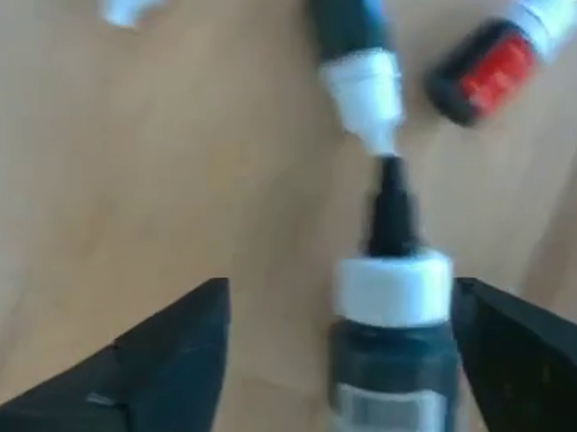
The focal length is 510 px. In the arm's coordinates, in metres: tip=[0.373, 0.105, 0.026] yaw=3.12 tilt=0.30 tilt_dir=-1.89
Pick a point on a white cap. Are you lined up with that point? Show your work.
White cap: pixel (395, 290)
Spot straight below the gripper: (345, 292)
Error right in the picture: about 0.010 m
Error up in the picture: about 0.001 m
Picture right, in the arm's axes = (cos(yaw), sin(yaw)) = (cos(3.12), sin(3.12)) = (-1.000, 0.022)
Picture up, in the arm's axes = (-sin(yaw), cos(yaw)) = (-0.022, -1.000)
Move = error right * picture right + error up * picture up = 0.010 * (-1.000, 0.022) + 0.001 * (-0.022, -1.000) = (-0.010, -0.001) m
New position = tip + move = (0.373, 0.105) + (-0.010, -0.001) = (0.363, 0.104) m
Distance to move = sqrt((-0.010)^2 + (-0.001)^2) = 0.010 m
Lined up (within 0.02 m)? 0.010 < 0.02, so yes
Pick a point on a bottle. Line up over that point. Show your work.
Bottle: pixel (474, 80)
Spot straight below the gripper: (345, 292)
Error right in the picture: about 0.033 m
Error up in the picture: about 0.052 m
Picture right, in the arm's axes = (cos(yaw), sin(yaw)) = (cos(3.12), sin(3.12)) = (-1.000, 0.022)
Picture up, in the arm's axes = (-sin(yaw), cos(yaw)) = (-0.022, -1.000)
Move = error right * picture right + error up * picture up = 0.033 * (-1.000, 0.022) + 0.052 * (-0.022, -1.000) = (-0.034, -0.051) m
New position = tip + move = (0.373, 0.105) + (-0.034, -0.051) = (0.339, 0.054) m
Distance to move = sqrt((-0.034)^2 + (-0.051)^2) = 0.061 m
Already lined up (within 0.02 m)? 0.061 >= 0.02, so no
